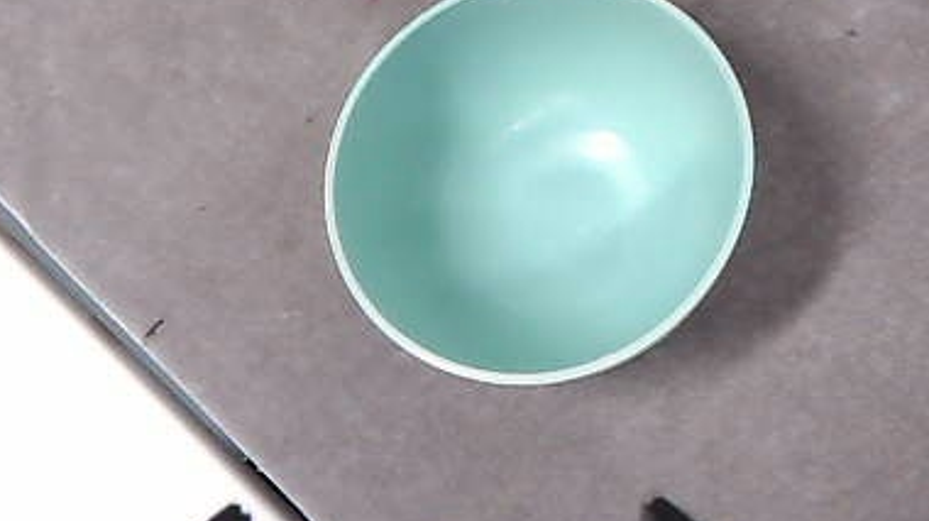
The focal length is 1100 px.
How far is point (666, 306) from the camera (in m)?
0.303
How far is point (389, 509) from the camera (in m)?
0.347
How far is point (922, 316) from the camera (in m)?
0.317
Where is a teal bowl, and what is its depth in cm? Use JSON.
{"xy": [536, 192], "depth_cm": 36.1}
